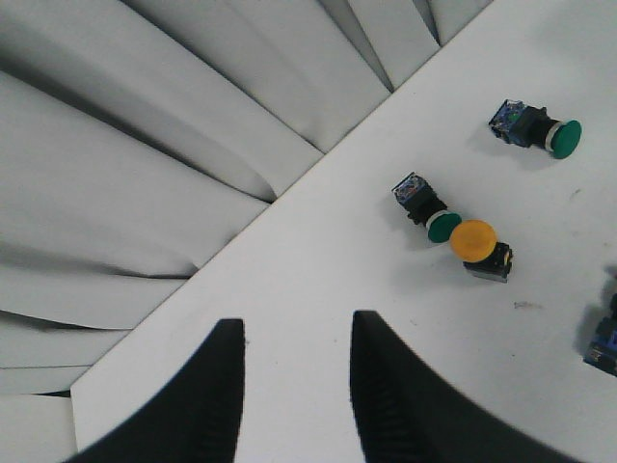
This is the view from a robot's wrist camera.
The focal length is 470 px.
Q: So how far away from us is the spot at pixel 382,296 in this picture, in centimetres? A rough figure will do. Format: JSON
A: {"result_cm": 52}
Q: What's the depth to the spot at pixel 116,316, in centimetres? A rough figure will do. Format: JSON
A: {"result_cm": 65}
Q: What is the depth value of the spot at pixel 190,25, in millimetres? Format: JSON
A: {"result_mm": 423}
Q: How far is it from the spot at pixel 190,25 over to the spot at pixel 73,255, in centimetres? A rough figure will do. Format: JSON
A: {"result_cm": 29}
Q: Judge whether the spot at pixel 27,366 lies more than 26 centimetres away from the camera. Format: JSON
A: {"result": true}
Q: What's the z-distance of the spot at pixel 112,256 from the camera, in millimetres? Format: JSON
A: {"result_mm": 569}
